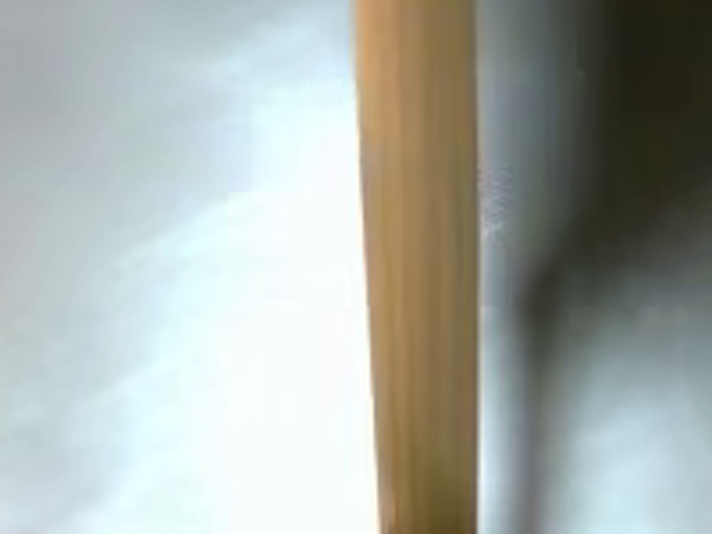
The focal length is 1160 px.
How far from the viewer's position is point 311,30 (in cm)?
10.7

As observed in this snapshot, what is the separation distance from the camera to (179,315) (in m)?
0.125

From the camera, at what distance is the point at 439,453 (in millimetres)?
113

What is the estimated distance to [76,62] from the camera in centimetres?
11.5

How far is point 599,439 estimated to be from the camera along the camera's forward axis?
11.8 centimetres

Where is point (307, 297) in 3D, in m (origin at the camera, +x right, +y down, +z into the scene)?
(-0.005, 0.003, 0.120)

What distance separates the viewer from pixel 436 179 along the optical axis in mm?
107

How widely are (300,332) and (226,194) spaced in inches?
0.66

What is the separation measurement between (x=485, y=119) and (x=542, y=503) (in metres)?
0.043

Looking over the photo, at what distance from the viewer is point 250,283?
4.76 inches

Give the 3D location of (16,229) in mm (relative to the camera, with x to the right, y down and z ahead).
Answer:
(-36, -4, 126)

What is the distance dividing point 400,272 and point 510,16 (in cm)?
2.6

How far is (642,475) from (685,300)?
2.1 cm

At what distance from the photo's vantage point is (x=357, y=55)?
106 millimetres

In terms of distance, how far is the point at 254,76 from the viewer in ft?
0.363

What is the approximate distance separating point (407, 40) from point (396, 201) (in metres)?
0.015

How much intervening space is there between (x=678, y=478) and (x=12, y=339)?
7.4 centimetres

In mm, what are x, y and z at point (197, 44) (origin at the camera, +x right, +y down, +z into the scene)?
(-15, -21, 111)
